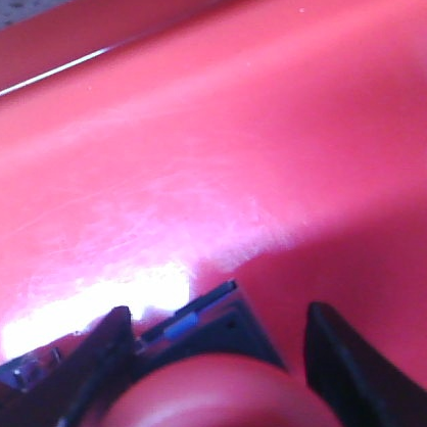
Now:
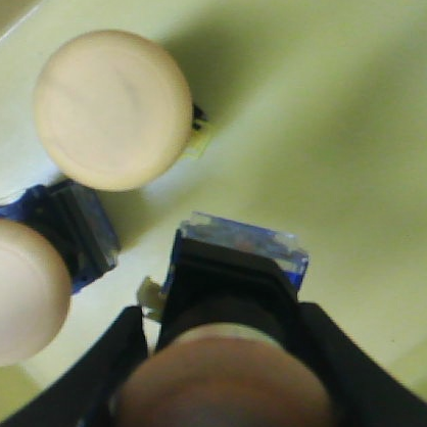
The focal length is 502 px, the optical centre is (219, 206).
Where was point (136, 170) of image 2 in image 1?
out of view
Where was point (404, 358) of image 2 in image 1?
out of view
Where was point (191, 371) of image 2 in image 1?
moved
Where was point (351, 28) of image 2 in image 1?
out of view
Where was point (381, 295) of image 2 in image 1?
out of view
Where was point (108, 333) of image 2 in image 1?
on the gripper
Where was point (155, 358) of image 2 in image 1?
on the gripper
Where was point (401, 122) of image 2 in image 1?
out of view
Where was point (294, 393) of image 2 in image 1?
on the gripper
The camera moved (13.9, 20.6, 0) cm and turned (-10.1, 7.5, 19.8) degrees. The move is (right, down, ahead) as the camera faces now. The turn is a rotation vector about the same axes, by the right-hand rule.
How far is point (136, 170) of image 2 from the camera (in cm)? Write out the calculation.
Same point in image 1: out of view, so can't triangulate
Depth by eye ≈ 12.6 cm
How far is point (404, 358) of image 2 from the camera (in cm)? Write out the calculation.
Same point in image 1: out of view, so can't triangulate
Depth by eye ≈ 21.4 cm
